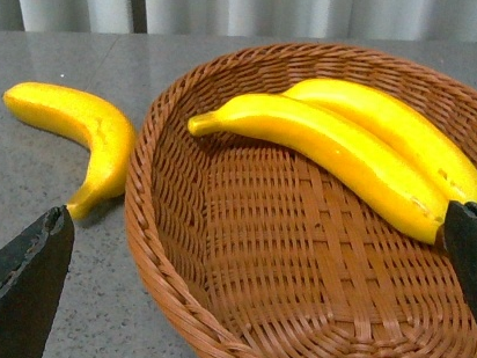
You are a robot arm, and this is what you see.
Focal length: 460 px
Prompt: find the forward offset of the basket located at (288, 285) from the fingertips along the approach axis
Answer in a sentence.
Response: Projected onto the approach axis, the distance from the fingertips to the basket comes to 104 mm.

Prompt: Shift the hand to face the basket: how much over and up or down? Answer in a sentence.
Response: For a straight-on approach to the basket, shift the end effector 38 mm to the right and 149 mm down.

